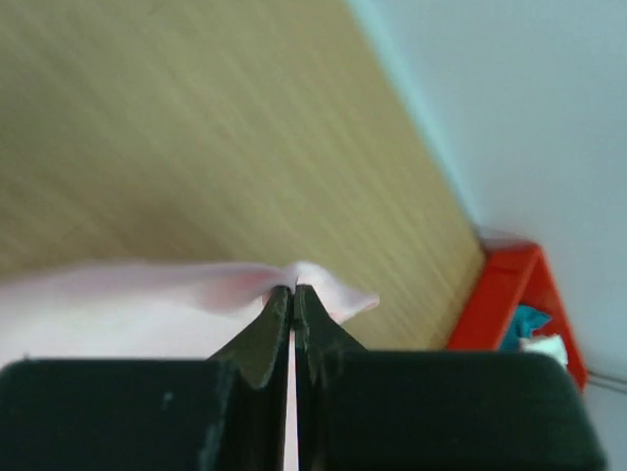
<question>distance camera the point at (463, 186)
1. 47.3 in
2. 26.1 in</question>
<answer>2</answer>
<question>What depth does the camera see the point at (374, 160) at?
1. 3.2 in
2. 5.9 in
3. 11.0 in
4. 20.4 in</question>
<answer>4</answer>
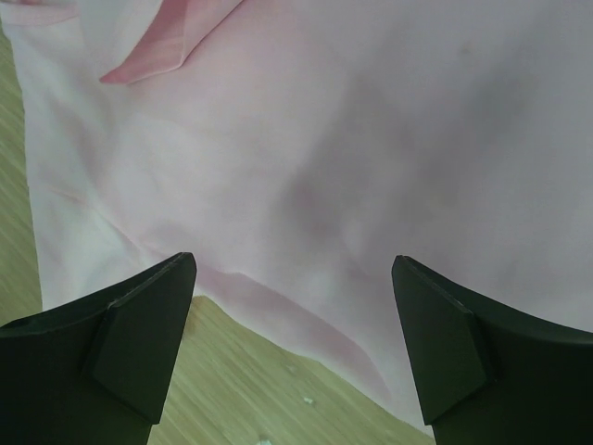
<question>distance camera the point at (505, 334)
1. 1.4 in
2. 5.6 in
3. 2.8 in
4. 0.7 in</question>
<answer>3</answer>
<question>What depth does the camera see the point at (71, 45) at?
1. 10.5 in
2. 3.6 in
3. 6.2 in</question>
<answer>1</answer>
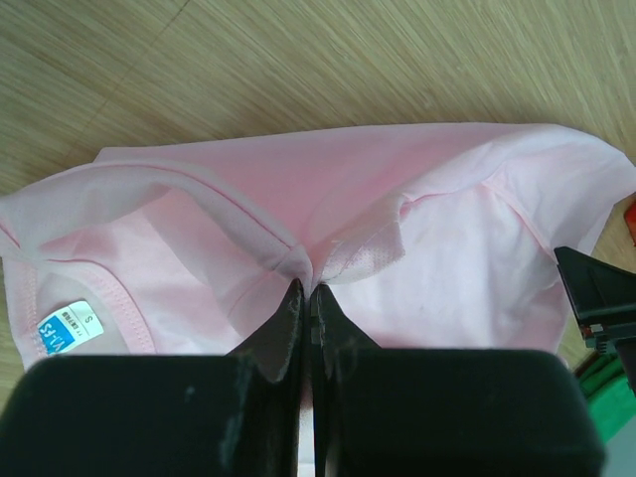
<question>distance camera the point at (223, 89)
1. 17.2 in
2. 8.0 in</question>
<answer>2</answer>
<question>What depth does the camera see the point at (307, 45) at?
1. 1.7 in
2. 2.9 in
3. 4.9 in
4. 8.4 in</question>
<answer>4</answer>
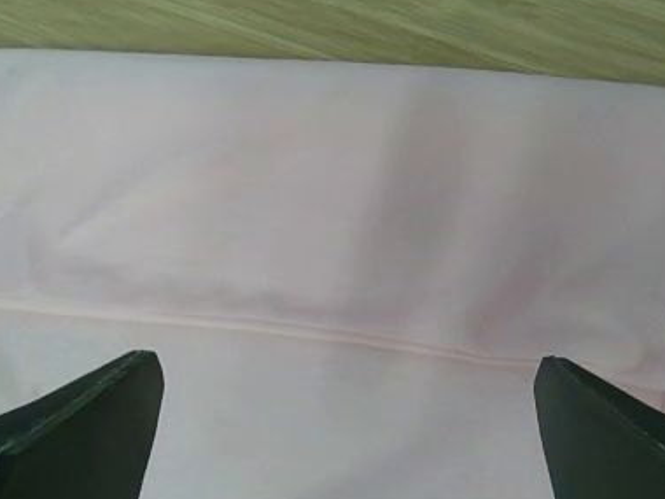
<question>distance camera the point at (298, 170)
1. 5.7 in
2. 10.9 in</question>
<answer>2</answer>
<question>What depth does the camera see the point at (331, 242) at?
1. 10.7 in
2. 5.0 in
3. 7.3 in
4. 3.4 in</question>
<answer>1</answer>
